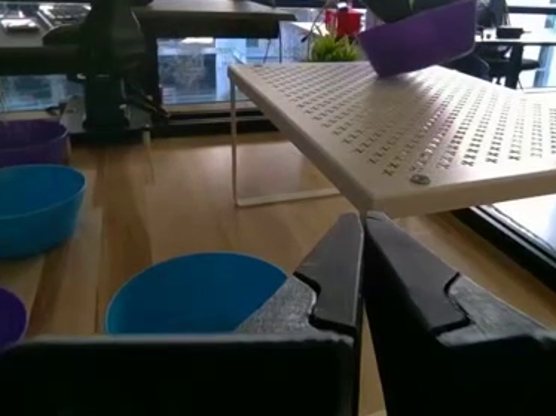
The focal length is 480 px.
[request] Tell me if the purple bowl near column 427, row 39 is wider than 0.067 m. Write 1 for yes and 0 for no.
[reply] 0
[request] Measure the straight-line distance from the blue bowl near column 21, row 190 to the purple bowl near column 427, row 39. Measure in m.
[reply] Approximately 0.427 m.
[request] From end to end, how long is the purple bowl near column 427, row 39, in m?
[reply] Approximately 0.101 m.
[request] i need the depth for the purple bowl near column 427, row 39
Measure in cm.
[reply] Approximately 45.0 cm.
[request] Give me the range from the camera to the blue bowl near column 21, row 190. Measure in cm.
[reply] Approximately 48.0 cm.
